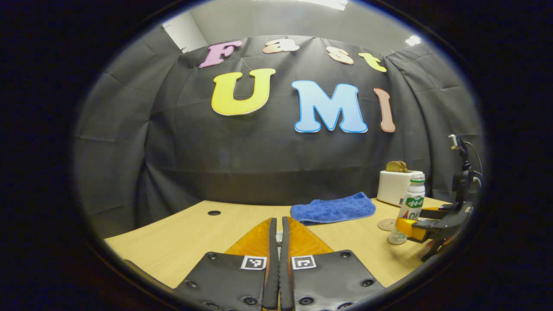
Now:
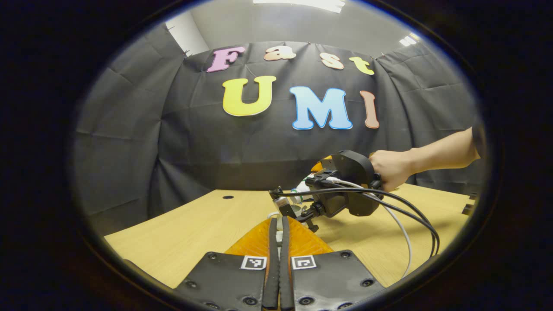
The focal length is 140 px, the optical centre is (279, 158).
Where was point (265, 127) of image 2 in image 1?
[261, 129]
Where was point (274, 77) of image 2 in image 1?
[273, 70]
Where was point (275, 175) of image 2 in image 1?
[273, 188]
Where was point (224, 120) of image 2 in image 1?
[213, 121]
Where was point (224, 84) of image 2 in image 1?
[216, 78]
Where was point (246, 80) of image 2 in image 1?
[240, 74]
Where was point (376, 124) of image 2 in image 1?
[392, 127]
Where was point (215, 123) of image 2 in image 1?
[202, 124]
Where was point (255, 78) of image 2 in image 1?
[250, 72]
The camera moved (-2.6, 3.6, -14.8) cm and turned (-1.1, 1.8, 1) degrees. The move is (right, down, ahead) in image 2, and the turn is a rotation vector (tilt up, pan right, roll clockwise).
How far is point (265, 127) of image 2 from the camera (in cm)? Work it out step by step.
Match in image 1: (261, 129)
Lens distortion: small
Corrected for the turn = (261, 129) rotated by (1.1, -1.8, -1) degrees = (256, 126)
Parallax in x = 256 − 265 = -9 px, too small to triangulate
Depth by eye ≈ 73.6 cm
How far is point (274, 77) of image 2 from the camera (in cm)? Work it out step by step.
Match in image 1: (273, 70)
Lens distortion: too large to triangulate
Depth by eye ≈ 74.4 cm
